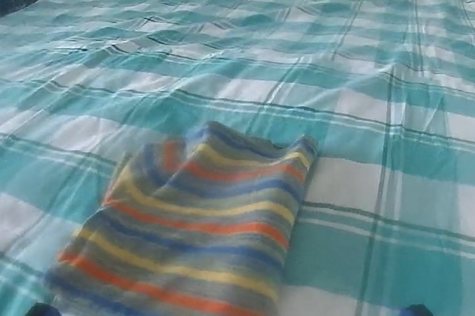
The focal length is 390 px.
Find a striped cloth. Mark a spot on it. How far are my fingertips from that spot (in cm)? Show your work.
Where the fingertips would meet: at (228, 302), depth ≈ 12.9 cm
Striped cloth: at (180, 255), depth ≈ 32.9 cm
Forward = object depth − fingertip depth = 32.9 − 12.9 = 20.0 cm
Right of the fingertips ≈ -3.9 cm
Down from the fingertips ≈ 1.5 cm
Distance = √(forward² + right² + down²) = √(20.0² + (-3.9)² + 1.5²) = 20.4 cm
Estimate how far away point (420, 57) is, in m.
0.685
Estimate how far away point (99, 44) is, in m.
0.825
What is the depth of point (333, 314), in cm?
29.0
